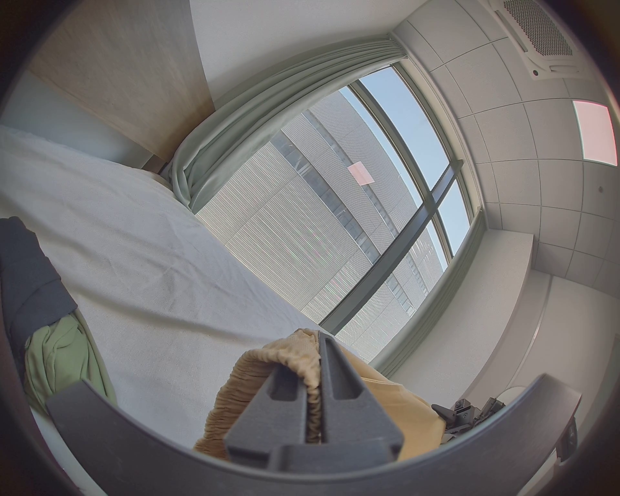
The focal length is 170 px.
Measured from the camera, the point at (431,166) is 1542 mm away.
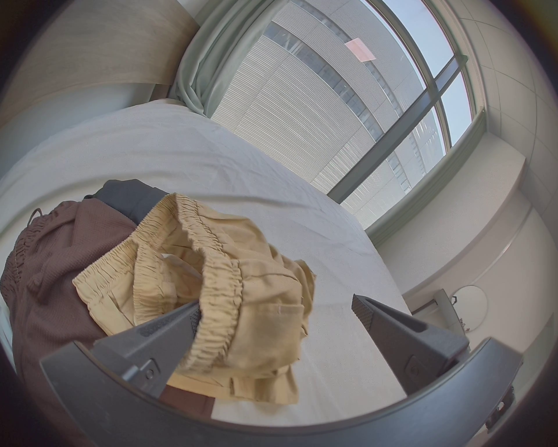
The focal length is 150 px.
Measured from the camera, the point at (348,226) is 1065 mm away.
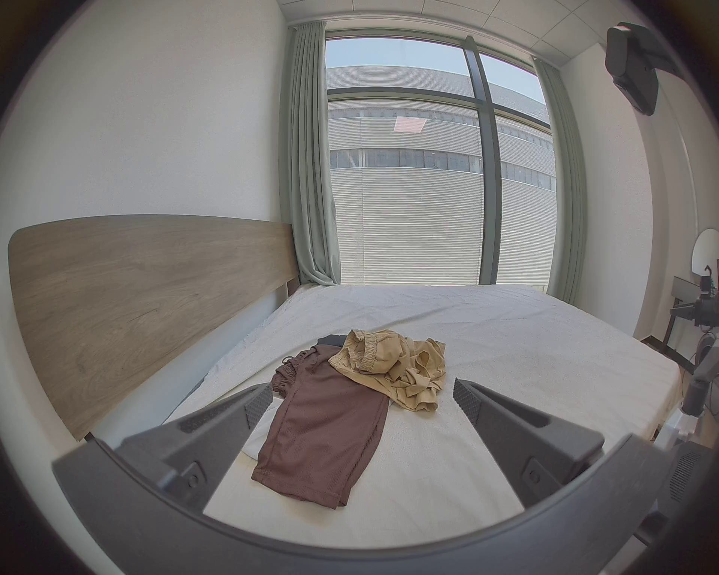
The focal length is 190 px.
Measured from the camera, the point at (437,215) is 1495 mm away.
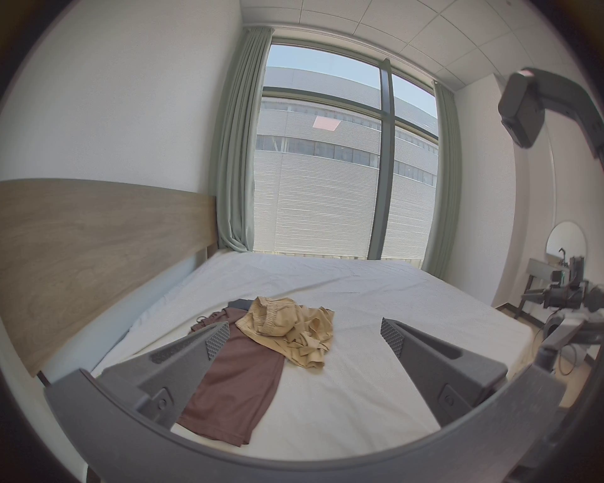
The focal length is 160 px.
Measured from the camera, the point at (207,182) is 1164 mm away.
